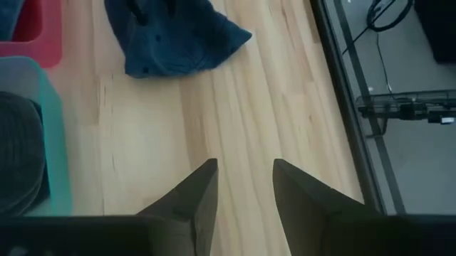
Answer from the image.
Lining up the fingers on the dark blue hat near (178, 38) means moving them 82 millimetres to the left and 61 millimetres up.
